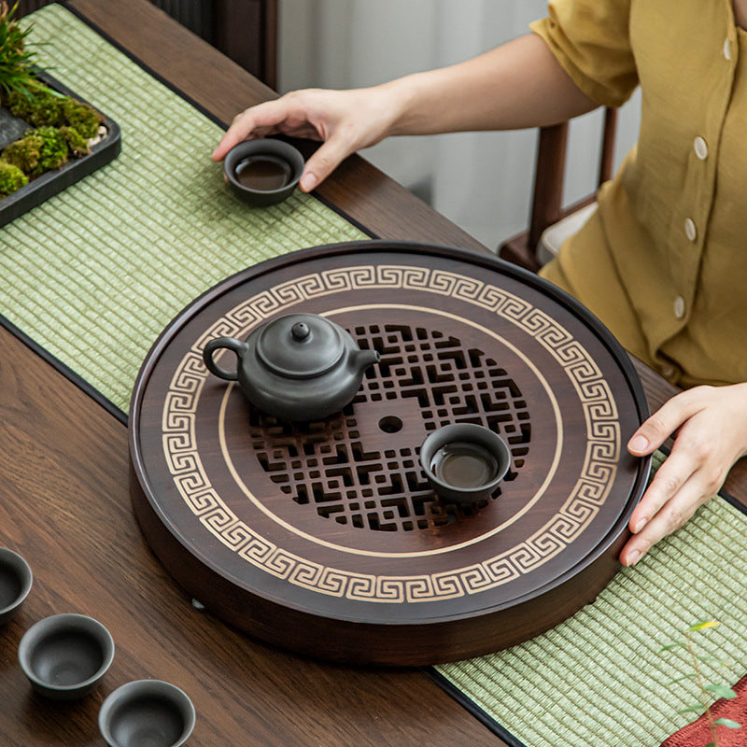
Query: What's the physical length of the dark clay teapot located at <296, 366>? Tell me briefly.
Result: 0.13 meters.
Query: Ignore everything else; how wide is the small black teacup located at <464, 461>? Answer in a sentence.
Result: I'd say 0.07 meters.
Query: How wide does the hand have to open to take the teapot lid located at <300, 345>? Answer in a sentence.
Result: I'd estimate 0.06 meters.
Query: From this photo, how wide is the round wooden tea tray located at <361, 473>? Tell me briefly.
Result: Something like 0.38 meters.
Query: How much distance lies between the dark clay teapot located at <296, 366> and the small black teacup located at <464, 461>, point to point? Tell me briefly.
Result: Best guess: 0.14 meters.
